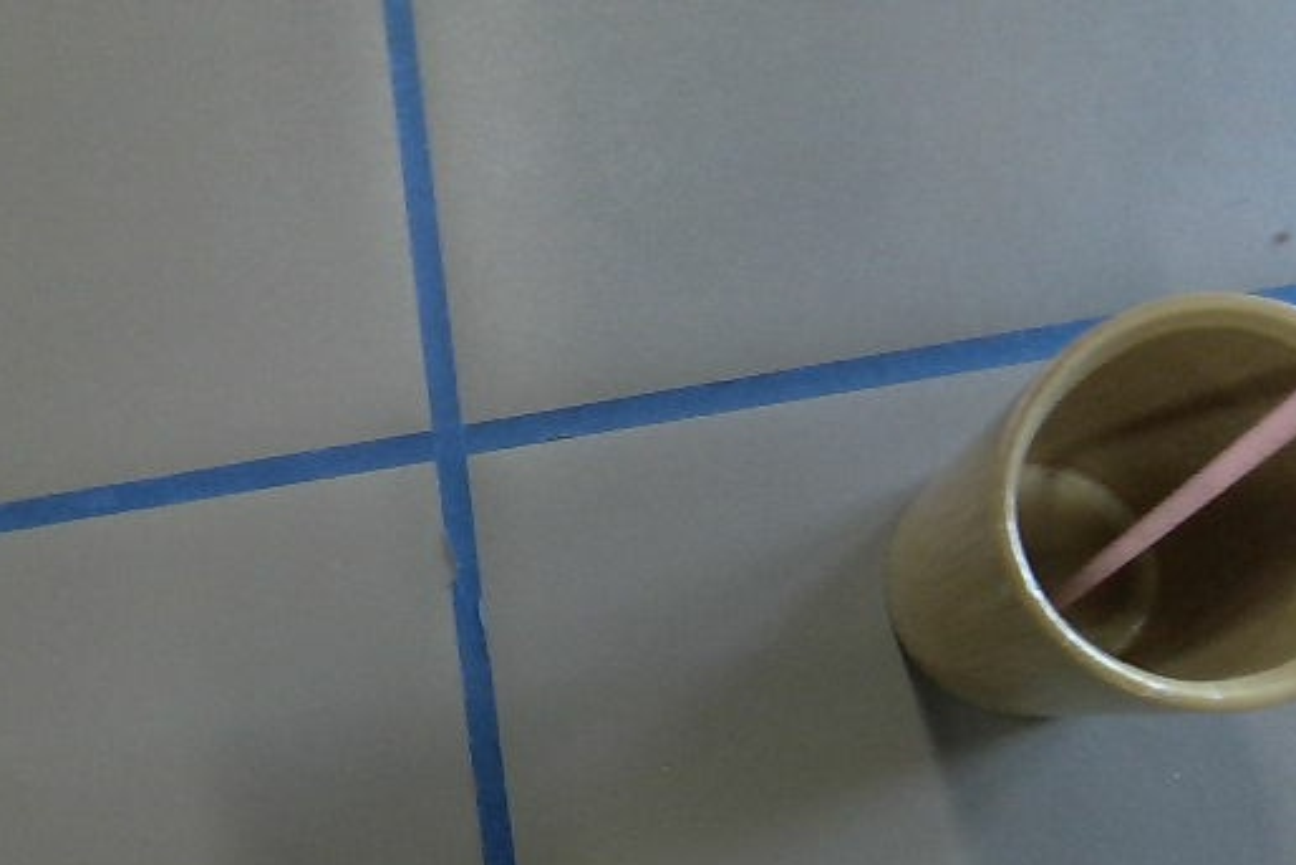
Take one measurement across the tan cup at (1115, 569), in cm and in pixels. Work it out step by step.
Actual size ≈ 7.9 cm
Endpoints: (1115, 319), (1115, 709)
Size in pixels = 709 - 319 = 390 px
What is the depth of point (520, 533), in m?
0.376
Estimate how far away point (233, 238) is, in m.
0.396
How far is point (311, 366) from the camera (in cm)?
38.9
